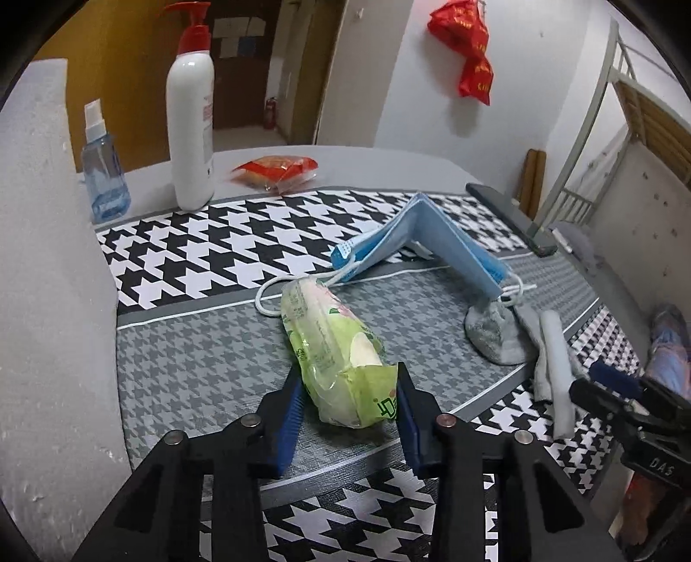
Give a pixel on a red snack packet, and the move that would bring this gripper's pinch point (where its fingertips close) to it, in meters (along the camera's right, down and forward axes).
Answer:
[277,170], offset (-0.070, -0.164, 0.104)

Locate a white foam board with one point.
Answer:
(44, 303)

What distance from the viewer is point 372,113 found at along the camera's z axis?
1.09m

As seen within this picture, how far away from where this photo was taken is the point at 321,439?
112 millimetres

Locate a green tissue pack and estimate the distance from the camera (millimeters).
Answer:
[327,337], 110 millimeters

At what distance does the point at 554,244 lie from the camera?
302 millimetres

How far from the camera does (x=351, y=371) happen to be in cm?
9.8

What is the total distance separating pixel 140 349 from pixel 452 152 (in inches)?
65.84

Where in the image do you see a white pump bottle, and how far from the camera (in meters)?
(190, 126), 0.147 meters

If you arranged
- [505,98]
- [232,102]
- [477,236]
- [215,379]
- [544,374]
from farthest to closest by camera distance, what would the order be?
[232,102] > [505,98] > [477,236] > [544,374] > [215,379]

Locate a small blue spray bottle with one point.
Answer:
[104, 173]

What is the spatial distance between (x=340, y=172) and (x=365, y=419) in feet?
0.96

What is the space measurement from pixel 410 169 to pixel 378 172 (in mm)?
76

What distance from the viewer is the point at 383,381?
0.322 ft

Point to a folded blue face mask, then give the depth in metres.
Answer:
(432,241), 0.191 metres

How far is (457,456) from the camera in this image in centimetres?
6.1

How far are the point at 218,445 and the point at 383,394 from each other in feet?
0.20

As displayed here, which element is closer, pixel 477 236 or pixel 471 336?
pixel 471 336

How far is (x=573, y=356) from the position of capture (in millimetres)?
172

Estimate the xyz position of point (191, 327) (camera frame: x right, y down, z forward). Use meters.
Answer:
(-0.091, 0.015, 0.135)

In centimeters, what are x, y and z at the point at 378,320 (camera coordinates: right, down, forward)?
(1.9, 1.2, 16.5)

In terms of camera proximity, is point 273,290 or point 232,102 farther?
point 232,102

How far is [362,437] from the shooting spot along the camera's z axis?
116 mm
